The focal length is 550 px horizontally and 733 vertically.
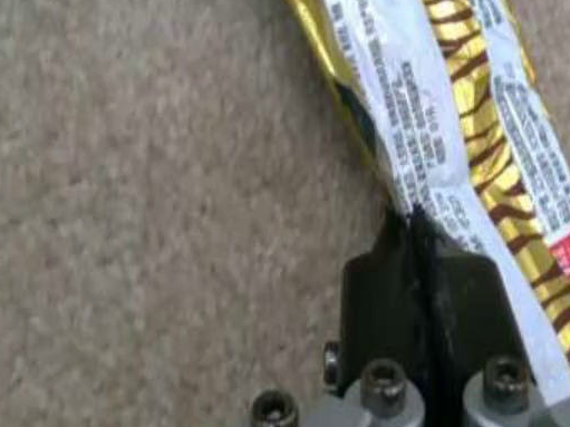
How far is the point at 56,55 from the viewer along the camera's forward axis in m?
0.129

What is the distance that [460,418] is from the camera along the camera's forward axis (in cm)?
9.0

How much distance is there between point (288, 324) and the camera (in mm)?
114

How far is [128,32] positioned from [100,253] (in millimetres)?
41

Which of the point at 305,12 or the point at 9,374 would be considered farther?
the point at 305,12

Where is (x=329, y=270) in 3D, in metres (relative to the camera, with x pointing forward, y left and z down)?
(0.120, -0.010, 0.009)

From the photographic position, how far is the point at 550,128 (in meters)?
0.125

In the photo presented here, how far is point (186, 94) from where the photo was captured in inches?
5.11

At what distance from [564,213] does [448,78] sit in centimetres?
3.6

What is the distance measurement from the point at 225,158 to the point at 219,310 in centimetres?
2.7

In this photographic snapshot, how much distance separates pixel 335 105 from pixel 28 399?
0.079 m

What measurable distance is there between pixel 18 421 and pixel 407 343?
0.070 m

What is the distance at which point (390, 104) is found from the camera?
0.122 m

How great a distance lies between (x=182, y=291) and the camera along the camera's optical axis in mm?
114

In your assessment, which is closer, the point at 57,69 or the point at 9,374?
the point at 9,374

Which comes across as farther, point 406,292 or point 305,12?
point 305,12

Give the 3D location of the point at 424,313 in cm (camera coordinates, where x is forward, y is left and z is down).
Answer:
(10.3, -2.7, 1.5)

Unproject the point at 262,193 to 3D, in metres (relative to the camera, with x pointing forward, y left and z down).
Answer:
(0.124, 0.004, -0.003)

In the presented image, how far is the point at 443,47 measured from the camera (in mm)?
124

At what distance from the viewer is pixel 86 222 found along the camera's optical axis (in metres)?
0.117

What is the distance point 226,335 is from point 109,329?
2.2cm
